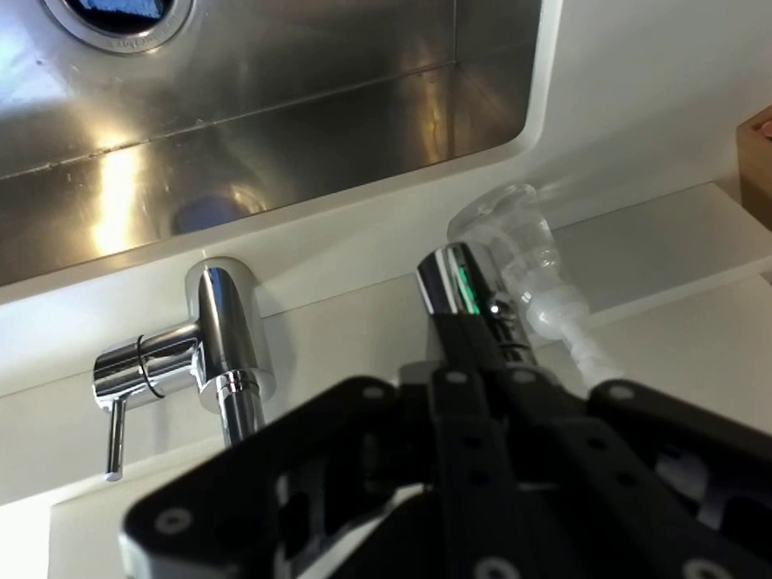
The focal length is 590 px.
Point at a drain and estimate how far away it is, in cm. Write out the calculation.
Position in the image: (119, 33)
Endpoints: (63, 26), (182, 26)
Size in pixels = 182 - 63 = 119 px
Actual size ~ 9.2 cm
Distance from the camera = focal length * actual size / size in pixels = 590 * 9.2 / 119 = 45.6 cm
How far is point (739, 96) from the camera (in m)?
0.505
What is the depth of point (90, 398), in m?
0.492
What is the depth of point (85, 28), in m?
0.477
